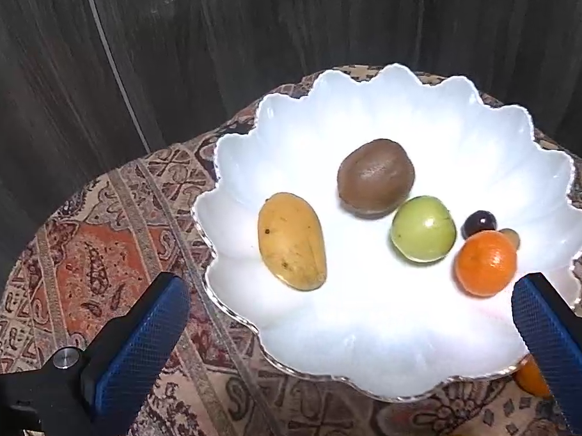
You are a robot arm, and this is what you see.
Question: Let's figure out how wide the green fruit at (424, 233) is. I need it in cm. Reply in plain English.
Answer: Looks like 4.7 centimetres.

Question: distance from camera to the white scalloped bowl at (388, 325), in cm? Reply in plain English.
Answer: Around 26.0 centimetres.

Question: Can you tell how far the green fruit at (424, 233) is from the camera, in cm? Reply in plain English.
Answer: It's about 26.5 centimetres away.

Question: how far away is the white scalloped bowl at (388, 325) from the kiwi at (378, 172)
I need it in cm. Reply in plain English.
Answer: About 11.4 centimetres apart.

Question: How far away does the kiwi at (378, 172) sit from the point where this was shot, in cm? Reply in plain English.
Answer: That's 29.7 centimetres.

